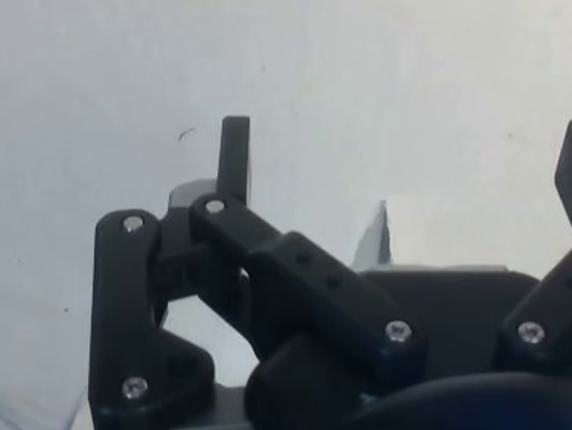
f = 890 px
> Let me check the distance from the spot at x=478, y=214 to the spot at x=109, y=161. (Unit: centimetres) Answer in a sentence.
Going straight from the spot at x=478, y=214 to the spot at x=109, y=161 covers 27.3 centimetres.
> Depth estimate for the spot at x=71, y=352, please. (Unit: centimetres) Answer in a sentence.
The distance from the camera to the spot at x=71, y=352 is 78.3 centimetres.
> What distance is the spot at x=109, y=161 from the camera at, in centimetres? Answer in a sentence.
The z-distance from the camera to the spot at x=109, y=161 is 65.3 centimetres.
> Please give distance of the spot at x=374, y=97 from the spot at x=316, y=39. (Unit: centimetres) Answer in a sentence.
The vector from the spot at x=374, y=97 to the spot at x=316, y=39 has a length of 5.8 centimetres.
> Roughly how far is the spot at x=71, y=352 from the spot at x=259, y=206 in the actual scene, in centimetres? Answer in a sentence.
The spot at x=259, y=206 lies at a distance from the spot at x=71, y=352 of about 24.0 centimetres.
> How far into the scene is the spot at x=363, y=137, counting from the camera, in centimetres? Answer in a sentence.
From the lens, the spot at x=363, y=137 is about 62.6 centimetres away.
